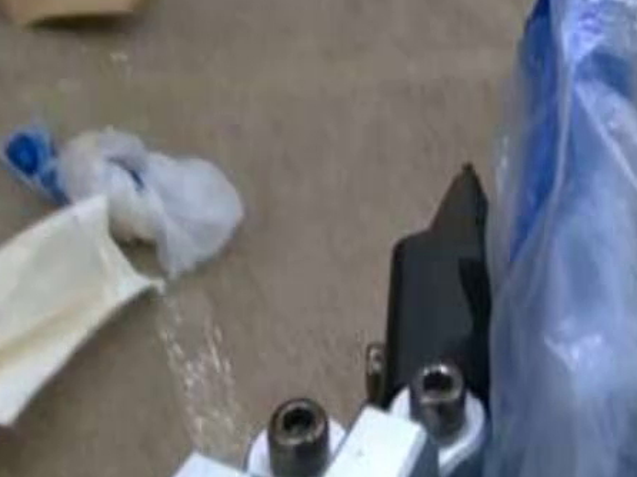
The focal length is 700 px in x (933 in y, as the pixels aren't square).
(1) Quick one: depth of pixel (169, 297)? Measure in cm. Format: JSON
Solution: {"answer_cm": 56.5}
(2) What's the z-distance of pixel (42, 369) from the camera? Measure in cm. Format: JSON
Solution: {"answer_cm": 47.5}
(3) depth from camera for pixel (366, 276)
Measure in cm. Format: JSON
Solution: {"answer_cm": 61.5}
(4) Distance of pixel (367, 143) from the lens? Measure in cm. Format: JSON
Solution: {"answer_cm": 72.4}
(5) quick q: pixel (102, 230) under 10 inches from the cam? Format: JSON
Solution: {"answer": false}
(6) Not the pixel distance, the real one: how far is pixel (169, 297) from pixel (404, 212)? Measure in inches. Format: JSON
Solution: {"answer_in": 9.1}
